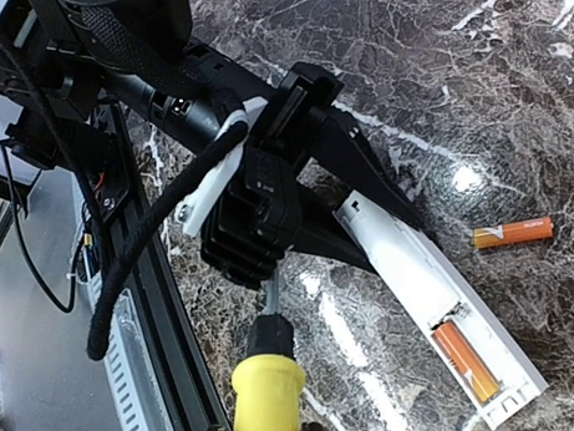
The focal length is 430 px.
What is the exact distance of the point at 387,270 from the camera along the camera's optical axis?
0.711 ft

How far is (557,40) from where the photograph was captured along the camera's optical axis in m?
0.22

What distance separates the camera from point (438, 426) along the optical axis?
0.20 m

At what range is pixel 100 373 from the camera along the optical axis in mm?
385

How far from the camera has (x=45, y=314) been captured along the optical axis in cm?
50.1

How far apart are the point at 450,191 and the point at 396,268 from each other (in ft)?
0.20

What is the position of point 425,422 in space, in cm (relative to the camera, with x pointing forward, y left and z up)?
(20.3, -7.5, -11.0)

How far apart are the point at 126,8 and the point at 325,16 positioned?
9.65 inches

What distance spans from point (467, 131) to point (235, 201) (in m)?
0.17

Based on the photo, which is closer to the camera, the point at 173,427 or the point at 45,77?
the point at 45,77

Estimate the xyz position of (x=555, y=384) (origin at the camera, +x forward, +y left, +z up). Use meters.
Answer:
(0.170, -0.133, -0.081)

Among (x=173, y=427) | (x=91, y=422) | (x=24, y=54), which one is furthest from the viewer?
(x=91, y=422)

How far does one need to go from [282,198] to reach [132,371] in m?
0.30

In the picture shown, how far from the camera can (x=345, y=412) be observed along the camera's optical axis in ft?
0.76

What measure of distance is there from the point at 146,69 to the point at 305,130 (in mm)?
80

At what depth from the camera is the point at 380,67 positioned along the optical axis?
0.967ft

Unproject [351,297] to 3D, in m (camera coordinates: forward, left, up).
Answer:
(0.255, -0.040, -0.049)

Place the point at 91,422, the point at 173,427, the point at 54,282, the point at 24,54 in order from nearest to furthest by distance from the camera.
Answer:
the point at 24,54 → the point at 173,427 → the point at 91,422 → the point at 54,282

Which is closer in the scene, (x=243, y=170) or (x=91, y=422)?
(x=243, y=170)

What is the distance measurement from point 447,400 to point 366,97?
0.674 feet

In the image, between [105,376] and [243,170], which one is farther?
[105,376]

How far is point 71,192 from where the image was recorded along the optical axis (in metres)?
0.55

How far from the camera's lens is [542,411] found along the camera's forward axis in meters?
0.17
